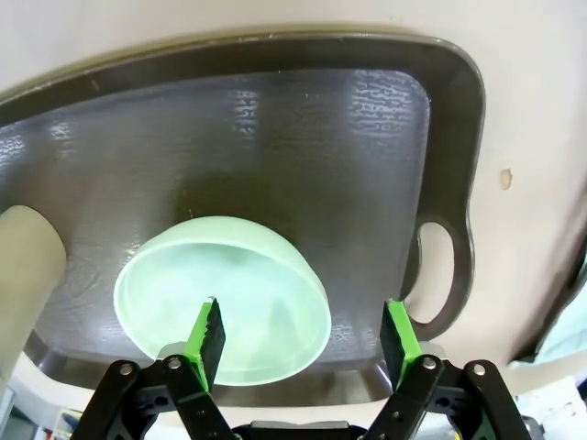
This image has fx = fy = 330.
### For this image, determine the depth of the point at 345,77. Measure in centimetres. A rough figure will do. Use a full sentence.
The point at 345,77 appears at a camera distance of 15 centimetres.

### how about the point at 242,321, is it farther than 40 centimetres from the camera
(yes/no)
No.

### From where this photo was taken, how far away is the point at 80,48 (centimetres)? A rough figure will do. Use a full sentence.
The camera sees the point at 80,48 at a depth of 13 centimetres.

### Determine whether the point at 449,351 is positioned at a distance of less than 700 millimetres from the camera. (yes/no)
Yes.

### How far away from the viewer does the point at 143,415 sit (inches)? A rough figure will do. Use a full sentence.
The distance from the camera to the point at 143,415 is 4 inches.

